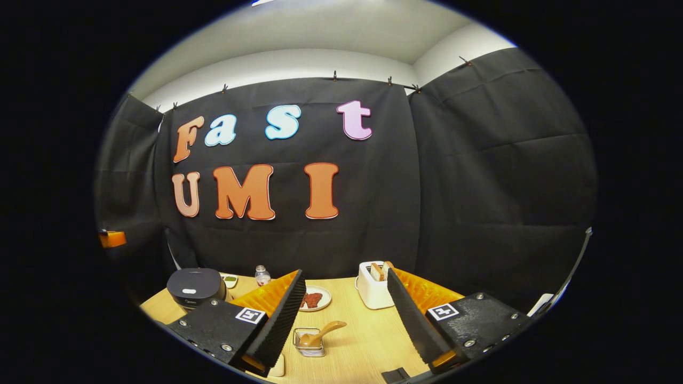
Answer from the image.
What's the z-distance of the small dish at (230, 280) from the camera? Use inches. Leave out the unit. 26.0
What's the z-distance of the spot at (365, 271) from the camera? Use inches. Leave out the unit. 23.0
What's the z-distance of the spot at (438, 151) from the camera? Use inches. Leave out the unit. 30.3
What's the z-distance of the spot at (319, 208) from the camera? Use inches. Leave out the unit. 33.2
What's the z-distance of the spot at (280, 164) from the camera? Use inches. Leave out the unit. 31.7
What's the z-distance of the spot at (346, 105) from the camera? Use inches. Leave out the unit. 33.1
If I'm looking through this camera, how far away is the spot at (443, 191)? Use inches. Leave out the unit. 29.4
